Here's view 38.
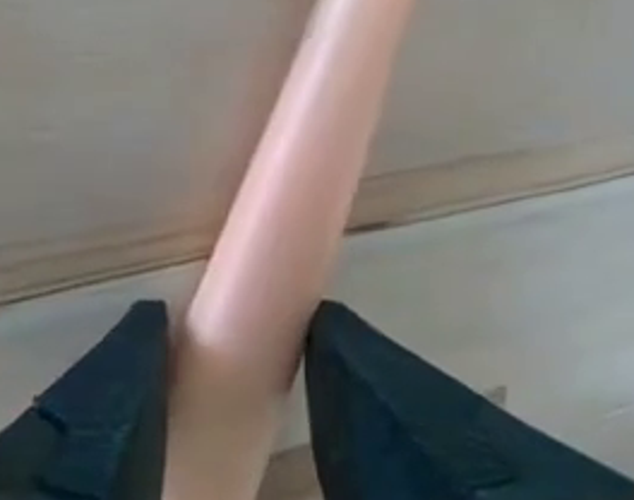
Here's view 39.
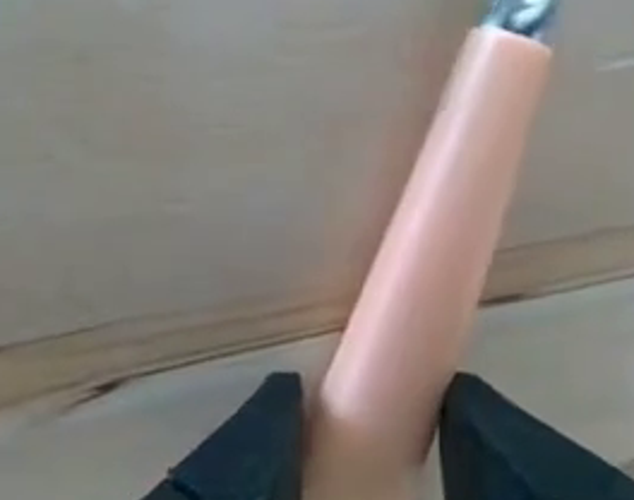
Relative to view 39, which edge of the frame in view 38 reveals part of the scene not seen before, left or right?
right
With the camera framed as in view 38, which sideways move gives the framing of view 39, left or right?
left
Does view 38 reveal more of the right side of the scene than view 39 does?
yes
